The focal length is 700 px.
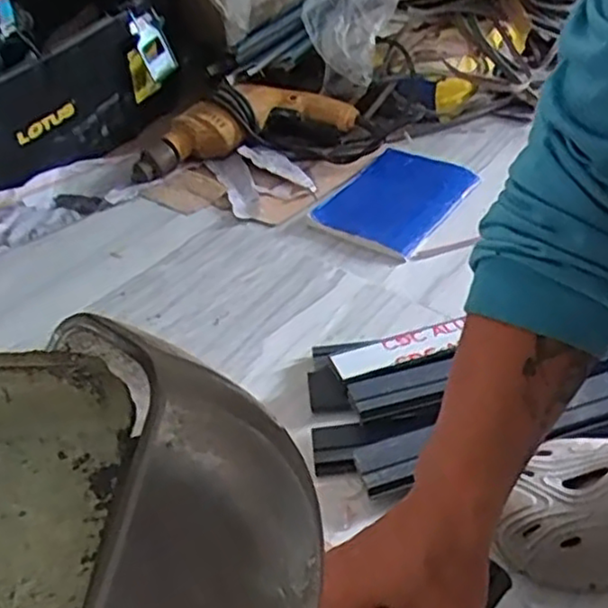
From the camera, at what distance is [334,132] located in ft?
3.420

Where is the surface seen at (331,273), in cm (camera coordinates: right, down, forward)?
(3.4, -3.6, 83.0)

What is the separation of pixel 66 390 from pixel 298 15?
3.693 feet

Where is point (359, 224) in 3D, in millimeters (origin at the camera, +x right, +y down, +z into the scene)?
(71, -100, 883)

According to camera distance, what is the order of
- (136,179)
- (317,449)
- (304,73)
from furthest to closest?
1. (304,73)
2. (136,179)
3. (317,449)

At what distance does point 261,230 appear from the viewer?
90.7cm

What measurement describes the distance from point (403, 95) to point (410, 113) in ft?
0.095

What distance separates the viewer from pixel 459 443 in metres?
0.361

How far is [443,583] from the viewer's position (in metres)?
0.325

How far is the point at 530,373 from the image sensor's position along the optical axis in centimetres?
35.6

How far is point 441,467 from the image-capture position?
1.180 feet

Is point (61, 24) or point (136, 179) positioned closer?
point (136, 179)

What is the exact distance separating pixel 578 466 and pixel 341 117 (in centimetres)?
66.9

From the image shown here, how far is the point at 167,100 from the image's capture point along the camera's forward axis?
116.4 cm

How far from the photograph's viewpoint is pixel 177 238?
915 millimetres

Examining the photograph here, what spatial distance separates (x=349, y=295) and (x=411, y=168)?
0.268 m

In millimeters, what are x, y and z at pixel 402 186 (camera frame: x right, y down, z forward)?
(132, -157, 939)

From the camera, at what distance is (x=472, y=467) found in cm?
34.9

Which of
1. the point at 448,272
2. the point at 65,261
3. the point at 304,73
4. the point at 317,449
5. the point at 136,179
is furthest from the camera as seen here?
the point at 304,73

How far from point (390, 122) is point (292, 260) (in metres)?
0.324

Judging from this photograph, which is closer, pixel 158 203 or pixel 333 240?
pixel 333 240

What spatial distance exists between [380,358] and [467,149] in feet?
1.595

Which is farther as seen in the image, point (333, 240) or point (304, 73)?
point (304, 73)
